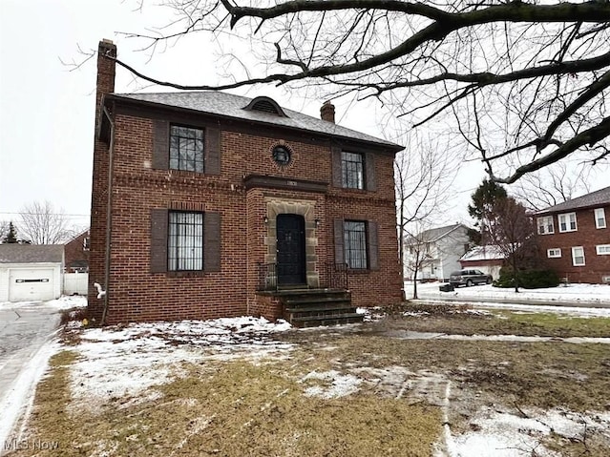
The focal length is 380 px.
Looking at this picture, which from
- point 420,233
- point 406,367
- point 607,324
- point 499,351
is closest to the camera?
point 406,367

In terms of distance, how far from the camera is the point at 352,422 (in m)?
3.26

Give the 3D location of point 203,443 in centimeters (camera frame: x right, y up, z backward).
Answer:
(-78, -167, -292)

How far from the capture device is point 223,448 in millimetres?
2827

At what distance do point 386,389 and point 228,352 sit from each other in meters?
3.05

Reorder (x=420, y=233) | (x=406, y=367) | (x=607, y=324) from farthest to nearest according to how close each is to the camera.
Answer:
(x=420, y=233)
(x=607, y=324)
(x=406, y=367)

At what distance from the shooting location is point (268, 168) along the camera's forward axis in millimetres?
11975

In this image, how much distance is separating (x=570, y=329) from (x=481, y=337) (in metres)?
2.68

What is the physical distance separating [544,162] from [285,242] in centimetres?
792

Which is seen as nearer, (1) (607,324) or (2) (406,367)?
(2) (406,367)

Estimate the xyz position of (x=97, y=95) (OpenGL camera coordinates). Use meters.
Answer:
(-6.63, 4.24, -12.02)

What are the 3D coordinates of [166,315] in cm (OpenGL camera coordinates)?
(-364, -228, -987)

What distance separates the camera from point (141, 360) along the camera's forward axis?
5.66 m

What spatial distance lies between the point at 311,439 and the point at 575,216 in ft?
100

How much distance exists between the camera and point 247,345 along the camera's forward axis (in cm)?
686

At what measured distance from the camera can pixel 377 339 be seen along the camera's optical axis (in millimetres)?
7306

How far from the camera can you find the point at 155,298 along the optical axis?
32.2 feet

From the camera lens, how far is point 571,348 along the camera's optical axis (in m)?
6.43

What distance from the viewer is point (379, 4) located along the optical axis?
10.4ft

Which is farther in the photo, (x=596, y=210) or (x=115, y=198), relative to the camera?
(x=596, y=210)

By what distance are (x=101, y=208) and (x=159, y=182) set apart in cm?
218

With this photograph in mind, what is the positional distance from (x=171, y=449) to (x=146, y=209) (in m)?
8.18

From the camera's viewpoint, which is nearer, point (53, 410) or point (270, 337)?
point (53, 410)
